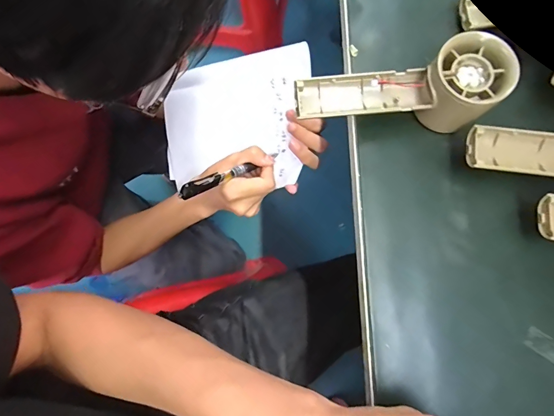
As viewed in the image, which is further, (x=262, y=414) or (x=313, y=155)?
(x=313, y=155)

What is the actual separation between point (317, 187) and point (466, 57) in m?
0.56

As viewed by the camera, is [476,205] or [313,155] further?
[313,155]

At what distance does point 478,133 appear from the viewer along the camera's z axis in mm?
259

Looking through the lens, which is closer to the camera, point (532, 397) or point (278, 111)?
point (532, 397)

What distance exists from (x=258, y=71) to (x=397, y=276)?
0.966 feet

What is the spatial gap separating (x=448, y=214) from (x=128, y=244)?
41.6cm

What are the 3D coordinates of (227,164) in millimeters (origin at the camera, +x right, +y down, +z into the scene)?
(-60, -53, 412)

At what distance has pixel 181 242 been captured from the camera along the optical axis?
0.73 meters

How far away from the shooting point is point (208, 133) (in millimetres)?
475

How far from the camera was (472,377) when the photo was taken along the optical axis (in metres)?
0.26

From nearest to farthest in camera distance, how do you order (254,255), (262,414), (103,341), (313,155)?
(262,414)
(103,341)
(313,155)
(254,255)

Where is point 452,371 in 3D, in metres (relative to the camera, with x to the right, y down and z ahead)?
(0.135, 0.125, 0.261)

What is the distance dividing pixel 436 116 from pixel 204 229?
1.839 ft

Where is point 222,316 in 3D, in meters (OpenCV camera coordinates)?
(-0.073, 0.146, 0.455)

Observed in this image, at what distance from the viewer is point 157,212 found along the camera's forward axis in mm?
475

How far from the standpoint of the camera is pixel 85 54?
0.533 feet

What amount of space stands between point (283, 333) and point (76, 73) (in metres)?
0.37

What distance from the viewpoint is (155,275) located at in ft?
2.37

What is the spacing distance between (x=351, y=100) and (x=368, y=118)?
0.03 meters

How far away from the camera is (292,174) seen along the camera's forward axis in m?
0.41

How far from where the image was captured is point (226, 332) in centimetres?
43.9

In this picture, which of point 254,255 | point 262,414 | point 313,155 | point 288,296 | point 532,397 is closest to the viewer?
point 262,414
